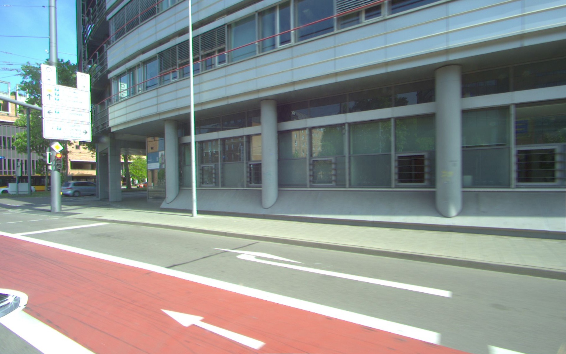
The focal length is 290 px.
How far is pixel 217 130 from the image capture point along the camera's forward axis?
1346cm

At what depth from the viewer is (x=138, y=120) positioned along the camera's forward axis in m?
15.0

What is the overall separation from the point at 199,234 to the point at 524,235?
8.48m

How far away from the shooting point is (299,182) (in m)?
11.2

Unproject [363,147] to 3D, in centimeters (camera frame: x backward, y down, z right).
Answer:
(-1007, -117, 278)

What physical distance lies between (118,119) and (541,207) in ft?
61.2

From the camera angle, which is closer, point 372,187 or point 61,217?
point 372,187

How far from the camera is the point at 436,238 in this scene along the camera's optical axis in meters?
7.04

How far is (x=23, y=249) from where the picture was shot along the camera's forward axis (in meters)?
6.69

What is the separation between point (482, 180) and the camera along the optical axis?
26.7 feet

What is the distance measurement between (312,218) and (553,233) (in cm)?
606

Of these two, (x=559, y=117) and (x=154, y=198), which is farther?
(x=154, y=198)

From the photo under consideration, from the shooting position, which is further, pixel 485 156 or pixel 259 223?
pixel 259 223

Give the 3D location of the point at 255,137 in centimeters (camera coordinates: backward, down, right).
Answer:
(-1236, -187, -119)

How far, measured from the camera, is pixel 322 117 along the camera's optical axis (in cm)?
1032

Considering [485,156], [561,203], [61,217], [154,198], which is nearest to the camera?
[561,203]

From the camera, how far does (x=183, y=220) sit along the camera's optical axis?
10759 mm

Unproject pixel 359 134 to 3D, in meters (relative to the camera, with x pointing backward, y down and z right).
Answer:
(-10.11, -1.59, 2.65)

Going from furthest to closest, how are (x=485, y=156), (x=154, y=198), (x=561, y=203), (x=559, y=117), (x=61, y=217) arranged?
1. (x=154, y=198)
2. (x=61, y=217)
3. (x=559, y=117)
4. (x=485, y=156)
5. (x=561, y=203)

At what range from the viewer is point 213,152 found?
665 inches

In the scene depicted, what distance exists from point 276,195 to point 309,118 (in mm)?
3031

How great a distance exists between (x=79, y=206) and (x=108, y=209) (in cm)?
442

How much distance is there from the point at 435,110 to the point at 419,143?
41.4 inches
